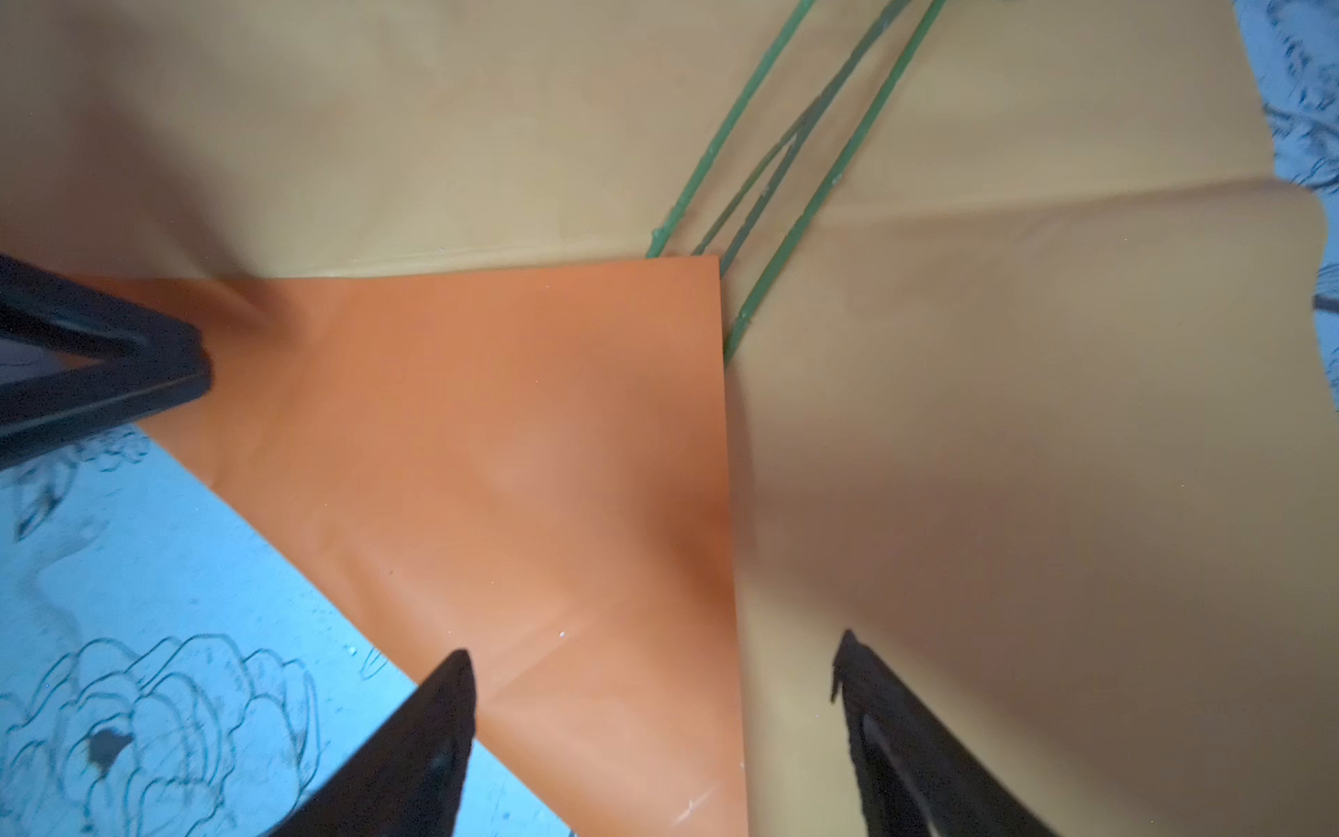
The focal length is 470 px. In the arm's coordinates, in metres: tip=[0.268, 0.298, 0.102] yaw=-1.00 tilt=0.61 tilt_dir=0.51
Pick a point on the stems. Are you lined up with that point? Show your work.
Stems: at (768, 189)
Going straight down, the gripper lands at: (642, 580)
Error right in the image: about 0.055 m
Error up in the image: about 0.154 m
Image right, in the arm's axes = (cos(yaw), sin(yaw)) = (cos(-1.00), sin(-1.00)) = (0.540, -0.841)
Image up, in the arm's axes = (-sin(yaw), cos(yaw)) = (0.841, 0.540)
Move = error right * image right + error up * image up = 0.055 * (0.540, -0.841) + 0.154 * (0.841, 0.540) = (0.159, 0.037) m
New position = tip + move = (0.268, 0.298) + (0.159, 0.037) = (0.427, 0.335) m
Distance to move = sqrt(0.159^2 + 0.037^2) = 0.163 m
Lined up (within 0.02 m)? 0.163 >= 0.02, so no
